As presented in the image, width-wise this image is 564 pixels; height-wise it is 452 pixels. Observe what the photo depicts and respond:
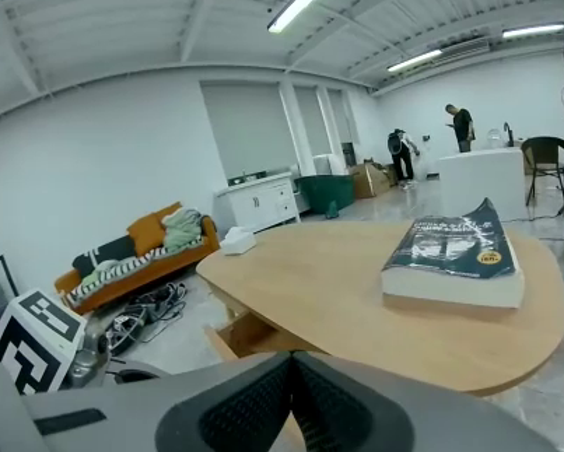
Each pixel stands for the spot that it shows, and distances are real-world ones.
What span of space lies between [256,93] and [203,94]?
0.949 meters

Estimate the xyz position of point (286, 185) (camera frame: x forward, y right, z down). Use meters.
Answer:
(3.035, 0.058, -0.587)

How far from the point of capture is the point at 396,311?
0.237 meters

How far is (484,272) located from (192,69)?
378.4 cm

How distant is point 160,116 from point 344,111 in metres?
4.008

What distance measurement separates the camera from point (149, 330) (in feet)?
3.978

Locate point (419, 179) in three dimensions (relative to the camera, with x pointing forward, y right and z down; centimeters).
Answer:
(480.1, 349.9, -124.7)

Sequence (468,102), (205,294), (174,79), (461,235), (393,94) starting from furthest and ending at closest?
(393,94)
(468,102)
(174,79)
(205,294)
(461,235)

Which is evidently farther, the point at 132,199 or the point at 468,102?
the point at 468,102

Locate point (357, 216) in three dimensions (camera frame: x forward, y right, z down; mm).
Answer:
(2768, 1024, -142)

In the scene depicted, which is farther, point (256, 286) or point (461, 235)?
point (256, 286)

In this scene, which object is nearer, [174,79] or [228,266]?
[228,266]

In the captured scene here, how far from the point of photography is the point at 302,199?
373.7 cm

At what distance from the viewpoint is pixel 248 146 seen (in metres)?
3.338

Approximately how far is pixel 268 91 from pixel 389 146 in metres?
2.946

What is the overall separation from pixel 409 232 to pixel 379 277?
11.4 cm

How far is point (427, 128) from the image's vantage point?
4348 mm

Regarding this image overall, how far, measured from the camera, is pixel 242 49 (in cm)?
276.3

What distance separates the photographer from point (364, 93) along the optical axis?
15.972 ft

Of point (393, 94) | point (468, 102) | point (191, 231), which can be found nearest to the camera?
point (191, 231)

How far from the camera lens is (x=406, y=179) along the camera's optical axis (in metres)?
4.672

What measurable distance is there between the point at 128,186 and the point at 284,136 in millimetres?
2667

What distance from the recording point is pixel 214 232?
2.231m
